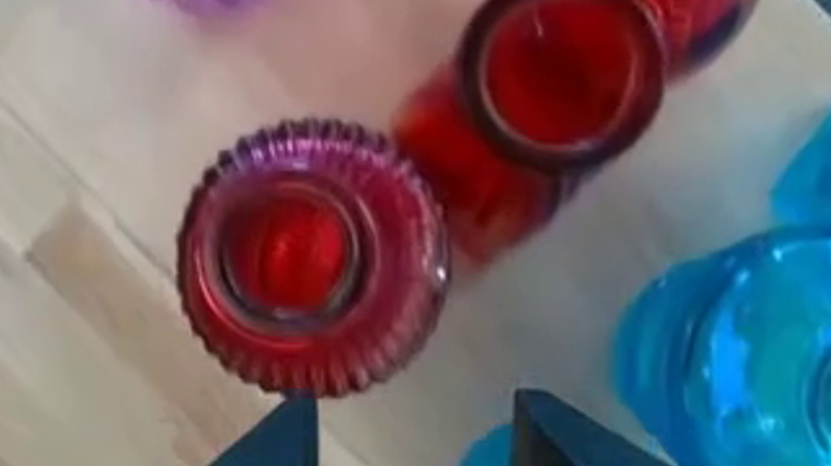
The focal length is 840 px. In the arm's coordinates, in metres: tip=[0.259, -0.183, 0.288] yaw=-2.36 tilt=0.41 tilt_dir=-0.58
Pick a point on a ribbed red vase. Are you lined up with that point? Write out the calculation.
Ribbed red vase: at (306, 262)
Spot straight below the gripper: (415, 364)
Error right in the picture ≈ -0.018 m
Error up in the picture ≈ 0.024 m
Picture right, in the arm's axes = (cos(yaw), sin(yaw)) = (cos(-2.36), sin(-2.36)) = (-0.710, -0.704)
Picture up, in the arm's axes = (-sin(yaw), cos(yaw)) = (0.704, -0.710)
Move = error right · picture right + error up · picture up = -0.018 · (-0.710, -0.704) + 0.024 · (0.704, -0.710) = (0.030, -0.004) m
New position = tip + move = (0.259, -0.183) + (0.030, -0.004) = (0.289, -0.187) m
Length of the move = √(0.030² + (-0.004)²) = 0.030 m
Lined up (within 0.02 m)? 0.030 ≥ 0.02, so no
